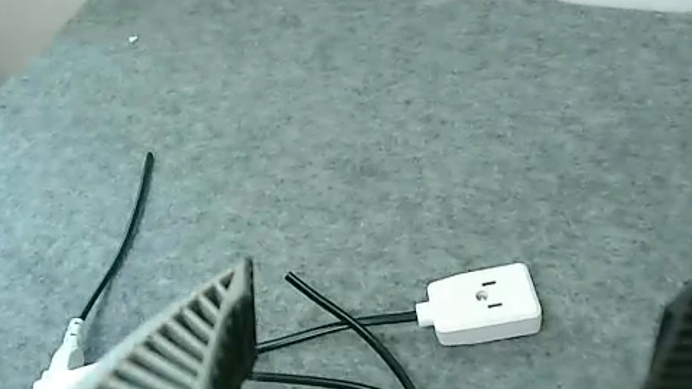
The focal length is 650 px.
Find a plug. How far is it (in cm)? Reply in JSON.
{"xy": [489, 305], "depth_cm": 30.7}
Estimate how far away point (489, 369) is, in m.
0.309
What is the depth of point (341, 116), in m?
0.438
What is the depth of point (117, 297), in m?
0.363
